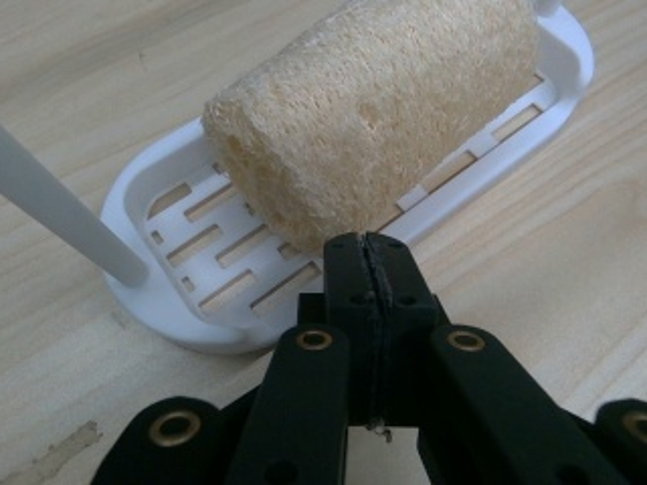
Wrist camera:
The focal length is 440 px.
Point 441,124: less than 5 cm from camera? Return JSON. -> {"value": false}
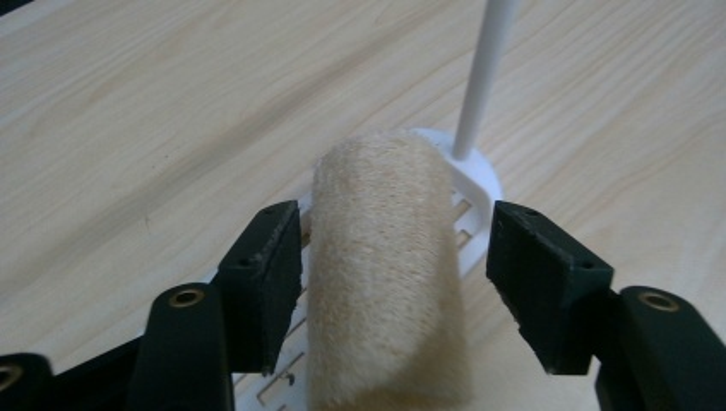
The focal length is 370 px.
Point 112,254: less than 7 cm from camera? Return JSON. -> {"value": false}
